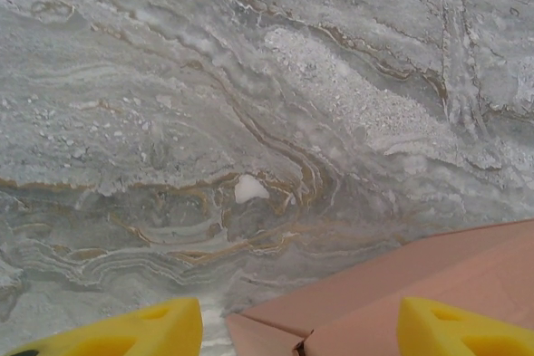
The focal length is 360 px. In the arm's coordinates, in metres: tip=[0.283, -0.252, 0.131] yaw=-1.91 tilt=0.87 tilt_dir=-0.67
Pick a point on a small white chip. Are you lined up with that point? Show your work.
Small white chip: pixel (251, 188)
Going straight down, the gripper lands at: (226, 317)
Error right in the picture ≈ 0.011 m
Error up in the picture ≈ 0.076 m
Picture right, in the arm's axes = (cos(yaw), sin(yaw)) = (cos(-1.91), sin(-1.91)) = (-0.333, -0.943)
Picture up, in the arm's axes = (-sin(yaw), cos(yaw)) = (0.943, -0.333)
Move = error right × picture right + error up × picture up = 0.011 × (-0.333, -0.943) + 0.076 × (0.943, -0.333) = (0.068, -0.036) m
New position = tip + move = (0.283, -0.252) + (0.068, -0.036) = (0.351, -0.288) m
Distance to move = √(0.068² + (-0.036)²) = 0.077 m
Lined up (within 0.02 m)? 0.077 ≥ 0.02, so no
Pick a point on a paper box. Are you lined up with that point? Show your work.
Paper box: pixel (433, 277)
Going straight down, the gripper lands at: (226, 317)
Error right in the picture ≈ 0.058 m
Error up in the picture ≈ 0.014 m
Picture right, in the arm's axes = (cos(yaw), sin(yaw)) = (cos(-1.91), sin(-1.91)) = (-0.333, -0.943)
Picture up, in the arm's axes = (-sin(yaw), cos(yaw)) = (0.943, -0.333)
Move = error right × picture right + error up × picture up = 0.058 × (-0.333, -0.943) + 0.014 × (0.943, -0.333) = (-0.006, -0.059) m
New position = tip + move = (0.283, -0.252) + (-0.006, -0.059) = (0.277, -0.311) m
Distance to move = √((-0.006)² + (-0.059)²) = 0.059 m
Lined up (within 0.02 m)? 0.059 ≥ 0.02, so no
